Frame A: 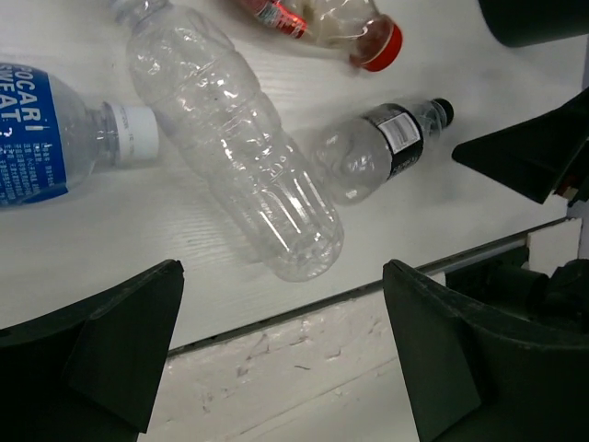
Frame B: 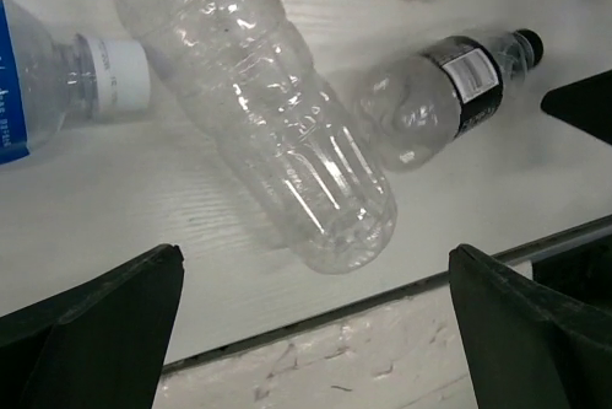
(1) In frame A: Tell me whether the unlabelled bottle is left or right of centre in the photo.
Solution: Left
